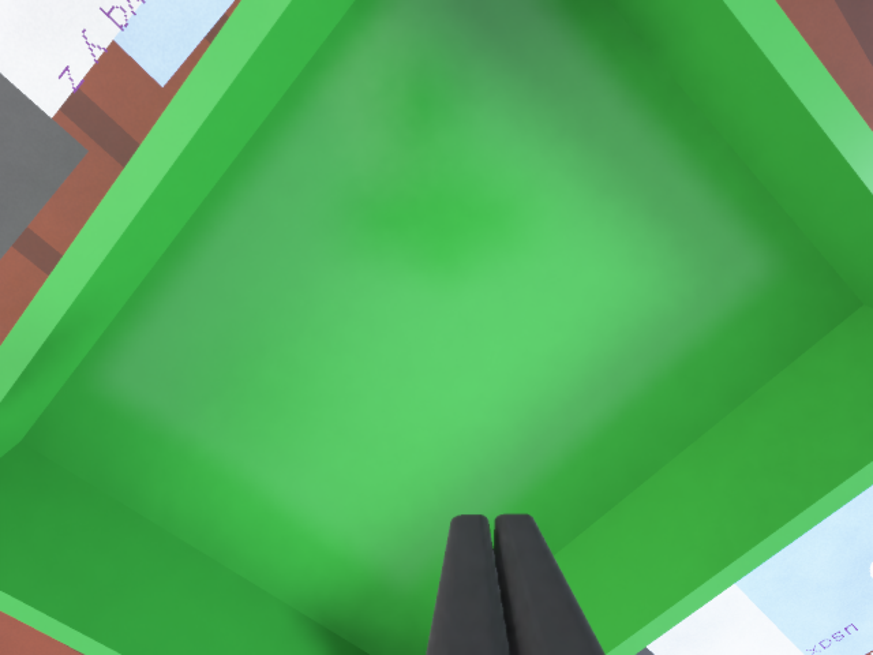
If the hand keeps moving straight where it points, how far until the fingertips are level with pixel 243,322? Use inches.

around 3.4 inches

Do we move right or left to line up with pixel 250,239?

left

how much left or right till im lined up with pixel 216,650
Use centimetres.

left: 8.0 centimetres

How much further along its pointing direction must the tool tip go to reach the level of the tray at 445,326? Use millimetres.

around 87 millimetres

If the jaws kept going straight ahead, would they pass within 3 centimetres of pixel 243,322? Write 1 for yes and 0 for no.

0

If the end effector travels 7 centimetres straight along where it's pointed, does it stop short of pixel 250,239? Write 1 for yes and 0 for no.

1

